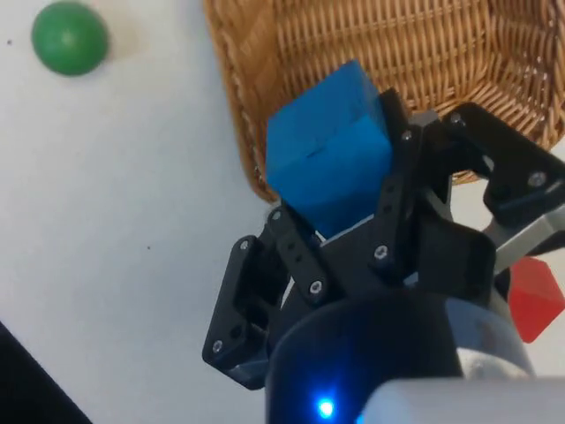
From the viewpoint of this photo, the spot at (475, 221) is 42.5 centimeters away.
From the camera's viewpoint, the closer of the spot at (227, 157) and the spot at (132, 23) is the spot at (132, 23).
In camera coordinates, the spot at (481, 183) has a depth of 40.5 centimeters.
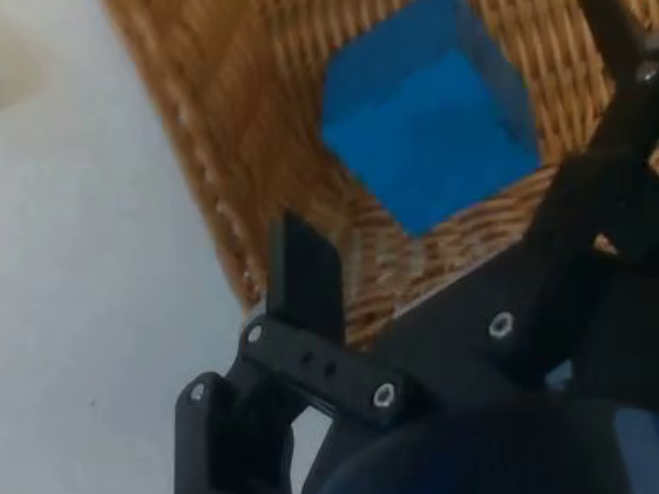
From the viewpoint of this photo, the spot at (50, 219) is 41.7 centimeters away.
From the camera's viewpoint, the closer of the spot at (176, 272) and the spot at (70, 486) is the spot at (176, 272).
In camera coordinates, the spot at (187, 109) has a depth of 30.6 centimeters.
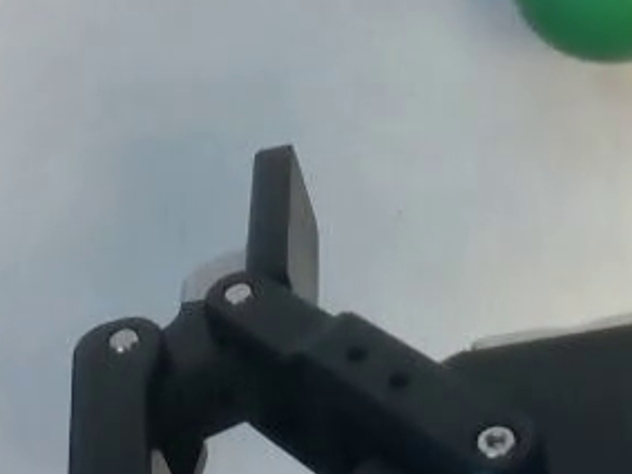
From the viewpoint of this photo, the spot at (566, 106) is 32.1 centimeters away.
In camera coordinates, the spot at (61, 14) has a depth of 32.2 centimeters.
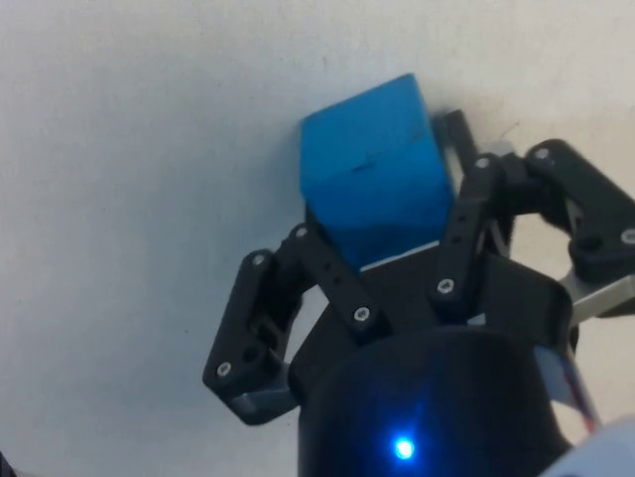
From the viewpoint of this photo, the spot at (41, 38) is 23.2 centimeters away.
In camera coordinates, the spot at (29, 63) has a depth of 23.9 centimeters.
